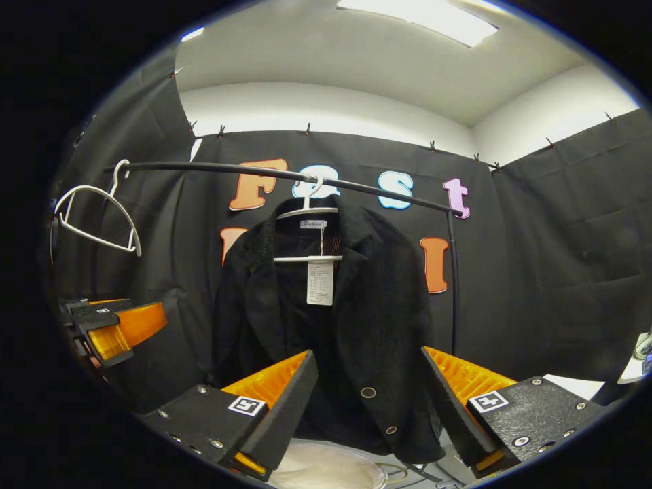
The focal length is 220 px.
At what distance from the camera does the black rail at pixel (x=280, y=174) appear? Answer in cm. approximately 42.6 cm
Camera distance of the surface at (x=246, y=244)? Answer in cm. approximately 43.1 cm
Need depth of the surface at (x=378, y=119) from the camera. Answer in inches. approximately 69.4 in
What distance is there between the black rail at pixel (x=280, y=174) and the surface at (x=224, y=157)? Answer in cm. approximately 95.2 cm
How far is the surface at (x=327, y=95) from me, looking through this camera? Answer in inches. approximately 70.0 in
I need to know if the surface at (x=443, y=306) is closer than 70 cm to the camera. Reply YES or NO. NO
